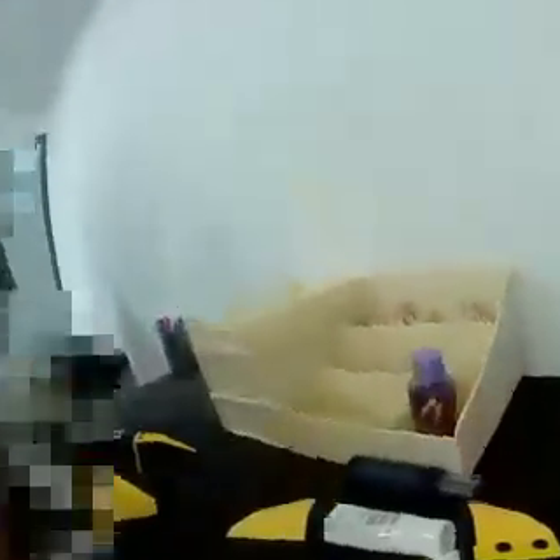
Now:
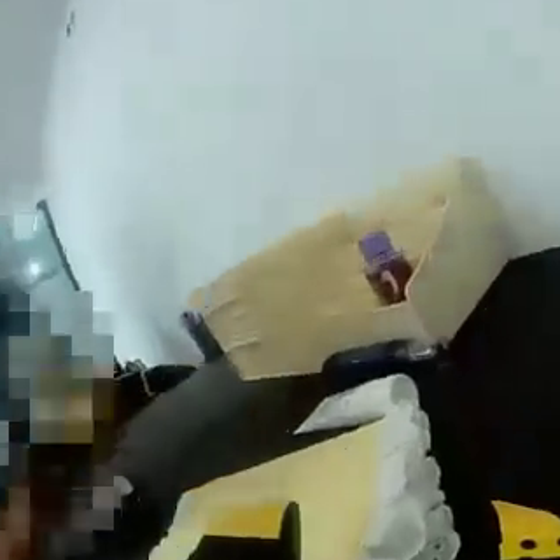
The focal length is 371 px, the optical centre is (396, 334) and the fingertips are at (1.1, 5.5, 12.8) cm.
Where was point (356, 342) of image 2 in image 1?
[383, 453]
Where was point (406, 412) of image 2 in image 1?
out of view
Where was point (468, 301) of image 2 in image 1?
[491, 426]
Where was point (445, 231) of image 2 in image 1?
[490, 360]
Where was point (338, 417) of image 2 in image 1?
[366, 540]
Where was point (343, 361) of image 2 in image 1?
[367, 471]
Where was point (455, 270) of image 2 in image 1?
[490, 397]
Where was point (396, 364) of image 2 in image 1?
[432, 499]
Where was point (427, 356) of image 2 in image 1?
[462, 494]
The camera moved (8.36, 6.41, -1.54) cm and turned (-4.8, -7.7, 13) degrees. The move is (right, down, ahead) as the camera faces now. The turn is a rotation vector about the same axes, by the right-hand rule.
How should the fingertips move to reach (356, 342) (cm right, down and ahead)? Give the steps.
Same point in image 1: (383, 453)
Lens distortion: small
Without the rotation = (383, 453) rotated by (4.8, 7.7, -13) degrees = (456, 415)
Shift in x = 456 - 356 = 100 px
Pixels from centre = 456 - 396 = 60 px
Depth = (focal length * move right - pixels from centre * move ahead) / shift = (371 * 8.36 - 60 * (-1.54)) / 100 = (3101.56 - (-92.4)) / 100 = 3193.96 / 100 = 31.9 cm
Right of the camera = (x - centre x) * depth / focal length = (356 - 396) * 31.9 / 371 = -3.4 cm
Down from the camera = (y - centre y) * depth / focal length = (342 - 334) * 31.9 / 371 = 0.7 cm
From the fingertips = (right, down, depth) - fingertips = (-3.4, 0.7, 31.9) - (1.1, 5.5, 12.8) = (-4.5, -4.8, 19.1) cm
Would closing now pinch that exact spot? no
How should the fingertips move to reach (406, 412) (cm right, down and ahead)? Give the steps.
Same point in image 1: out of view, so can't triangulate
Estimated depth: about 20.4 cm
Right of the camera = (x - centre x) * depth / focal length = (406 - 396) * 20.4 / 371 = 0.5 cm
Down from the camera = (y - centre y) * depth / focal length = (412 - 334) * 20.4 / 371 = 4.3 cm
From the fingertips = (right, down, depth) - fingertips = (0.5, 4.3, 20.4) - (1.1, 5.5, 12.8) = (-0.6, -1.2, 7.6) cm
Would closing now pinch that exact spot? no
